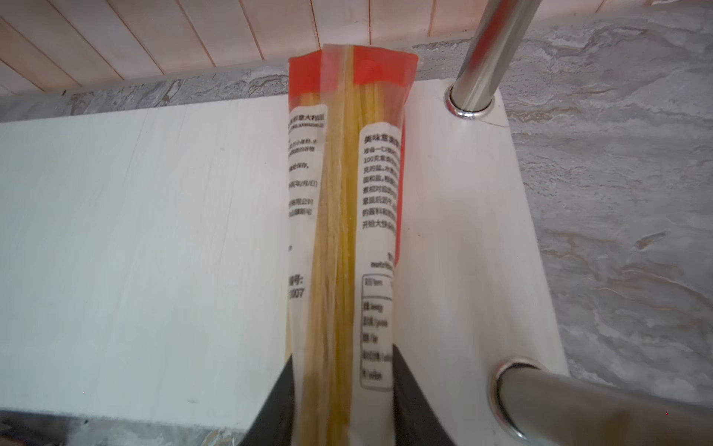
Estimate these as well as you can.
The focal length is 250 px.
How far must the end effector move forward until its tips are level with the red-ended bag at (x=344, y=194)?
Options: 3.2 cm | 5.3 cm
3.2 cm
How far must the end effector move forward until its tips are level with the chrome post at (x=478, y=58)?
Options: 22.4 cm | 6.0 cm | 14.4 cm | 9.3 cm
9.3 cm
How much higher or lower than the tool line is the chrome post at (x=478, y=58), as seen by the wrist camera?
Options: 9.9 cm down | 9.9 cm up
9.9 cm up
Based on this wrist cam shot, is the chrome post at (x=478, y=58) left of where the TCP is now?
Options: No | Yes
No
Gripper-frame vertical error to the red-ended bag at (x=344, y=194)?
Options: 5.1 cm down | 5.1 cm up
5.1 cm up
